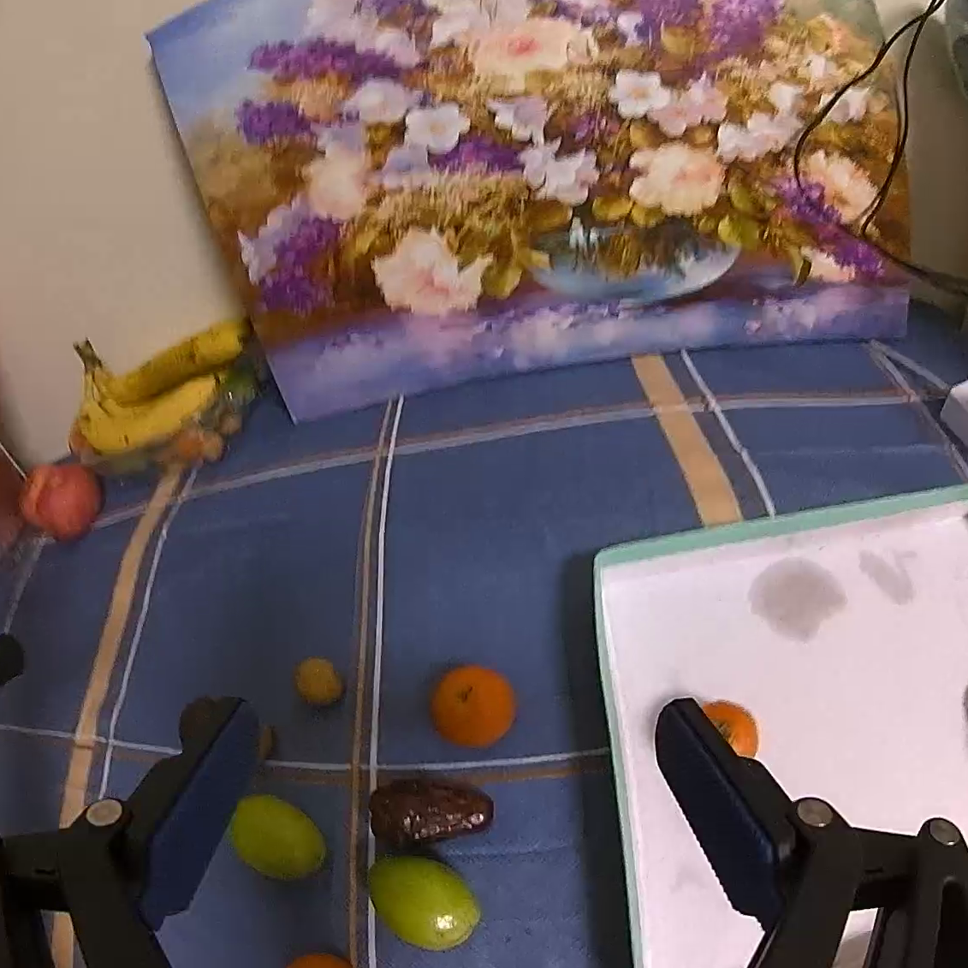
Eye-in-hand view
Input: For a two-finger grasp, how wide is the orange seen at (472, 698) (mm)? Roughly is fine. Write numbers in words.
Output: Thirty-eight millimetres.
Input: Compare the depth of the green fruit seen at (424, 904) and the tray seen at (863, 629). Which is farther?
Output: The tray.
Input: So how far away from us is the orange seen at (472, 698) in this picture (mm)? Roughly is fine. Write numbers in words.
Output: Two hundred twenty-eight millimetres.
